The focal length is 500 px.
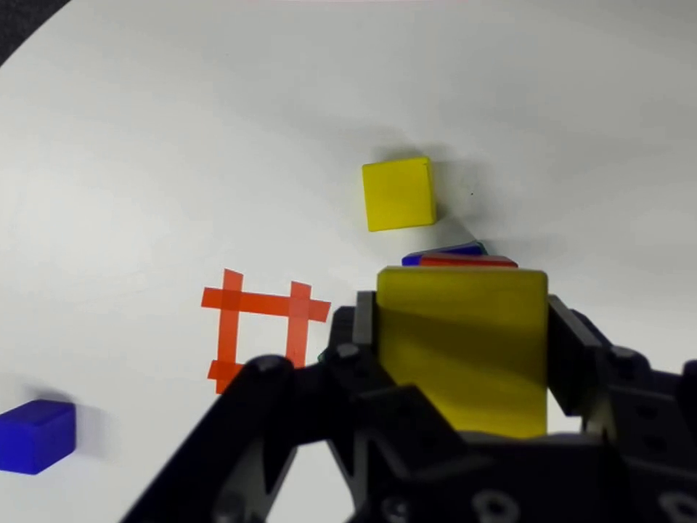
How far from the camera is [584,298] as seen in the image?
0.385 metres

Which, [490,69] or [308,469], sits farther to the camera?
[308,469]

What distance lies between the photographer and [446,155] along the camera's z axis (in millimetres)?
397

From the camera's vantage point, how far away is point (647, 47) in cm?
36.0

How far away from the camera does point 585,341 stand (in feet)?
0.433

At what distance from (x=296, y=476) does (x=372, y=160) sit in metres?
0.288

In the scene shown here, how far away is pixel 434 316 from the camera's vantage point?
0.508ft

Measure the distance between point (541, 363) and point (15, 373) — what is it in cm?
53.1

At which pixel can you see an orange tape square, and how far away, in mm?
(262, 304), 440 mm

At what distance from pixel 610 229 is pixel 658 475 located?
1.122 ft

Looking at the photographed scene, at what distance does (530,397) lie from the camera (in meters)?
0.149

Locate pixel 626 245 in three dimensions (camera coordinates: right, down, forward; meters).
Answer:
(0.212, -0.013, 0.375)

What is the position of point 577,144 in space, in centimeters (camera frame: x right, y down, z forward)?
(17.5, -8.9, 37.6)

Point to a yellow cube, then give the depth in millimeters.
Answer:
[462, 363], 153 millimeters

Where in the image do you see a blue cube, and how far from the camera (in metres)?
(33, 437), 0.442 metres

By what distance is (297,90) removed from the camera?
1.370ft

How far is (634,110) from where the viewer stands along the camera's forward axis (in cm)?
36.6

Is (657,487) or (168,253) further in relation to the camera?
(168,253)

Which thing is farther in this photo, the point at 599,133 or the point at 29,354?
the point at 29,354

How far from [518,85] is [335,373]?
33.9 cm
